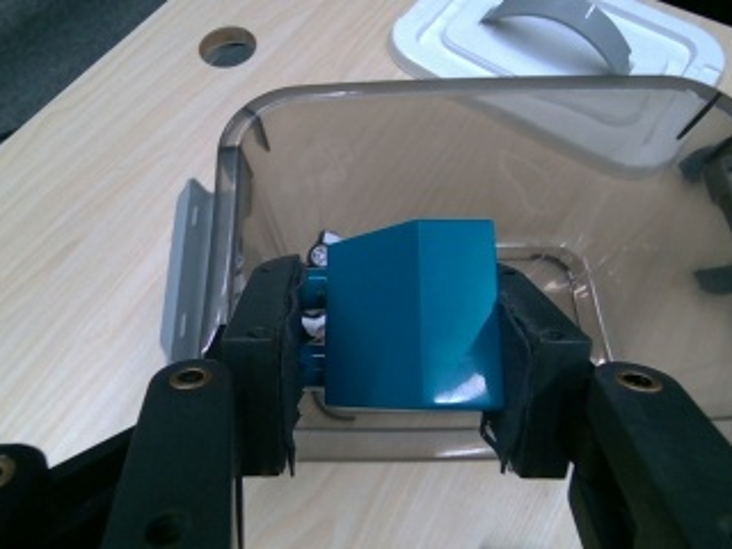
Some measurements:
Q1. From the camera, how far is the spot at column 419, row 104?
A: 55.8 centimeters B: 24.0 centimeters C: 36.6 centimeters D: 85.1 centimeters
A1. B

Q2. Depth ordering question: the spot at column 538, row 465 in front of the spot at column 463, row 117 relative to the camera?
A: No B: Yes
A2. B

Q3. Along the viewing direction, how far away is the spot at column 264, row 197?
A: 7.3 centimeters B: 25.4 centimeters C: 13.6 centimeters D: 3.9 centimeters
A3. B

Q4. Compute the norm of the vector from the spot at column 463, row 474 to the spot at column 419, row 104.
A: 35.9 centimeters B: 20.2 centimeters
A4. B

